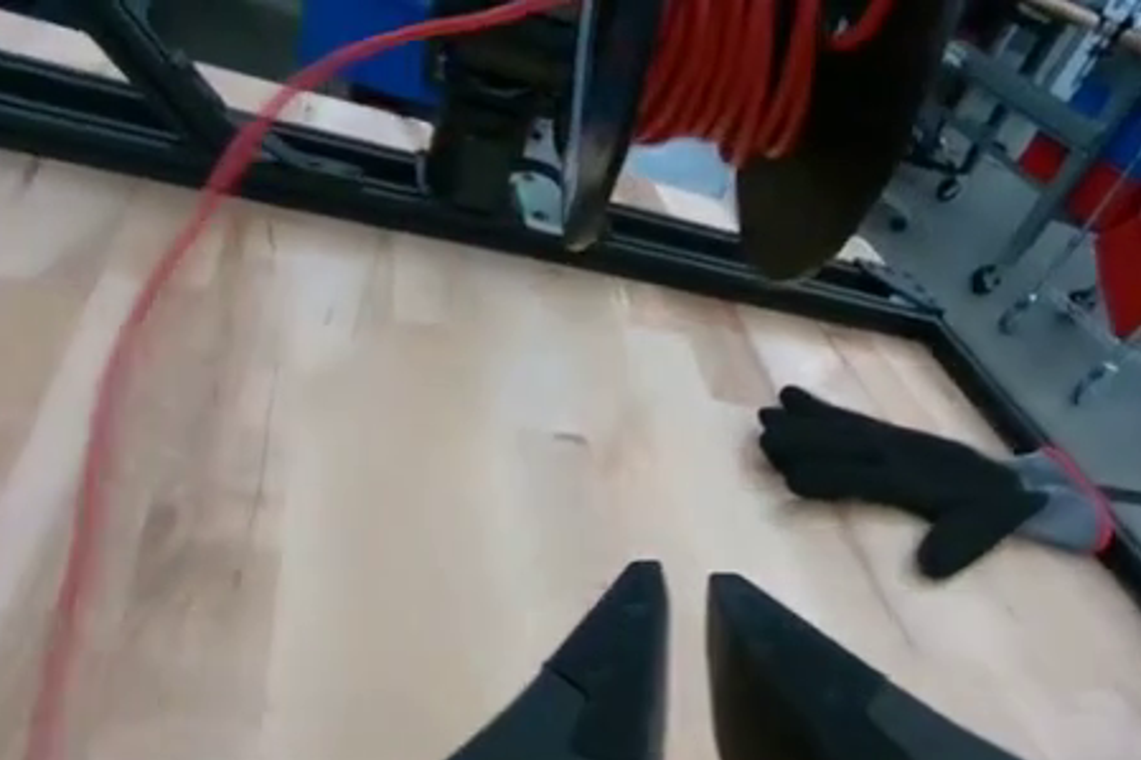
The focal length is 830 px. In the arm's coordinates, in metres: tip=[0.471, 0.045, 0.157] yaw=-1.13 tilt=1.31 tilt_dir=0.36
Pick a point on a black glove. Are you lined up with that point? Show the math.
Black glove: pixel (847, 456)
Where the gripper would land if lowered straight down: below the picture
Offset right in the picture: about 0.164 m
Offset up in the picture: about 0.279 m
Picture right, in the arm's axes = (cos(yaw), sin(yaw)) = (cos(-1.13), sin(-1.13)) = (0.427, -0.904)
Picture up, in the arm's axes = (-sin(yaw), cos(yaw)) = (0.904, 0.427)
Move = offset right * picture right + offset up * picture up = 0.164 * (0.427, -0.904) + 0.279 * (0.904, 0.427) = (0.322, -0.029) m
Target = tip + move = (0.471, 0.045) + (0.322, -0.029) = (0.793, 0.016) m
Distance to move = sqrt(0.322^2 + (-0.029)^2) = 0.323 m
Lined up (within 0.02 m)? 0.323 >= 0.02, so no
